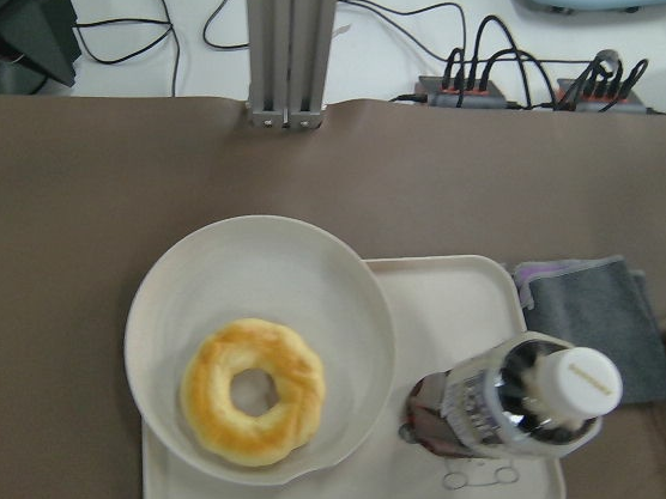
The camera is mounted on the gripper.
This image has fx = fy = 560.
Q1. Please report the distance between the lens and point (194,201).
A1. 48.8cm

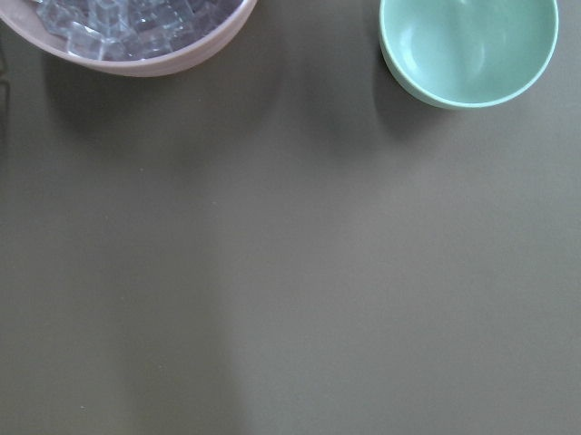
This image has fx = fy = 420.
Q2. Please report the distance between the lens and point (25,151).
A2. 35.0cm

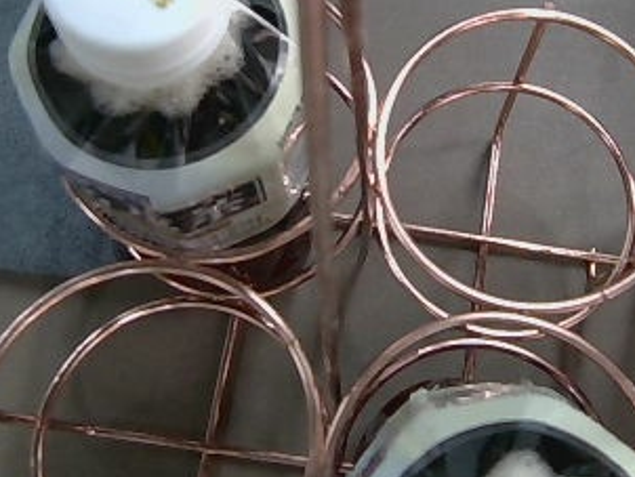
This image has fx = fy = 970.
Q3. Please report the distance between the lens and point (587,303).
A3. 24.8cm

